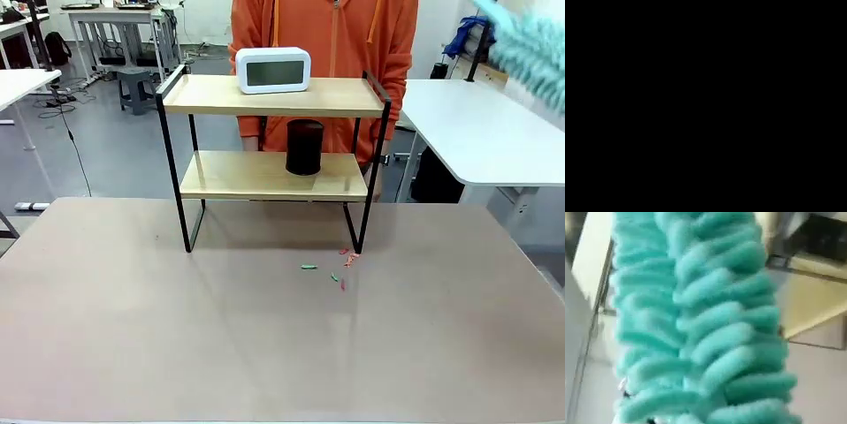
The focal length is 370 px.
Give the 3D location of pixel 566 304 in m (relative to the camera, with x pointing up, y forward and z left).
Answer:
(0.163, 4.443, 1.757)

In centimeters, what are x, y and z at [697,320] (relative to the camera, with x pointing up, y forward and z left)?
(-0.1, 11.1, 0.3)

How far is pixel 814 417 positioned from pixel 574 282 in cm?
428.2

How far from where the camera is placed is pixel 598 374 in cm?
576.0

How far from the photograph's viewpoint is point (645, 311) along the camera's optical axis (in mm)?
115

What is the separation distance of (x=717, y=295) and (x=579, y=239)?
19.749 feet

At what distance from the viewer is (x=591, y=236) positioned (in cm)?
565.1

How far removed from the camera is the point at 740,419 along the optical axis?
0.10 m

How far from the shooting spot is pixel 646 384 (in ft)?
0.36

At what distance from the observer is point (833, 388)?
2.838ft

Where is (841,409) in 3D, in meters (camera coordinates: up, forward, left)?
(-0.214, 0.805, -0.314)

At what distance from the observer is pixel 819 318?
2.112 ft

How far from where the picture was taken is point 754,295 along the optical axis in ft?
0.39

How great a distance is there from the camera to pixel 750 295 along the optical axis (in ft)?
0.38
